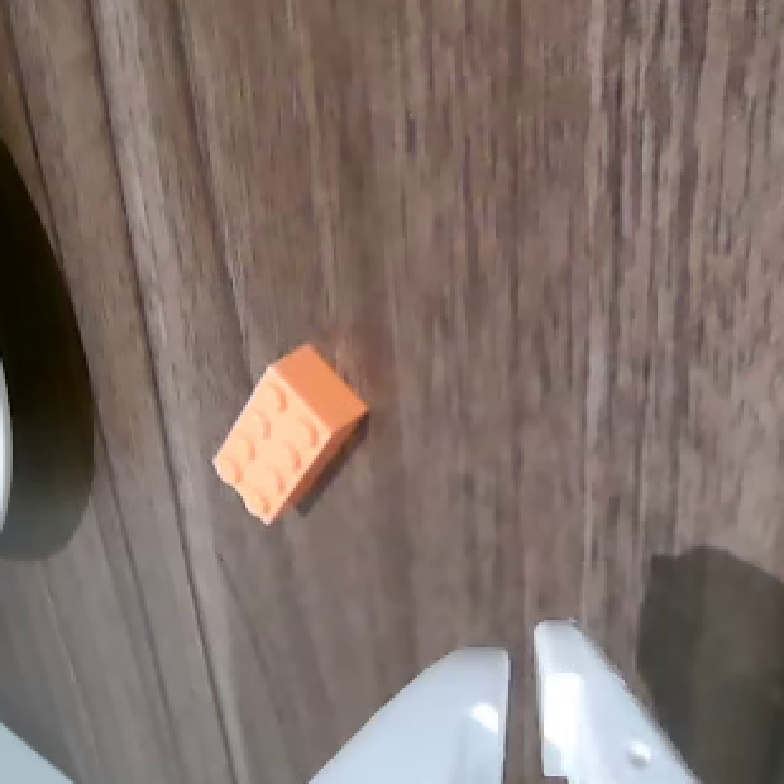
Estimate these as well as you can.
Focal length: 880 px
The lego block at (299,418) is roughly 1.9 cm across.
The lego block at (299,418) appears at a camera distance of 16.0 cm.
